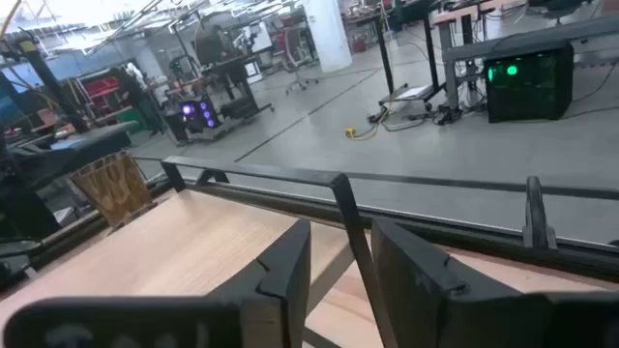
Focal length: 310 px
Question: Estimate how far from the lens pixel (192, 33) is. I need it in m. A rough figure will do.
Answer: Pixel (192, 33) sits about 4.73 m away.

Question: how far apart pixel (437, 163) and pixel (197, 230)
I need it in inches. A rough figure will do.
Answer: Approximately 87 in.

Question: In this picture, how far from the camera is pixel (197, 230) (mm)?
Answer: Close to 210 mm.

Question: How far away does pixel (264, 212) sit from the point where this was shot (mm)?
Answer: 204 mm.

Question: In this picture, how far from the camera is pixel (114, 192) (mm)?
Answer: 488 mm, roughly.

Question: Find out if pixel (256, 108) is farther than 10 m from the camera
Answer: No.

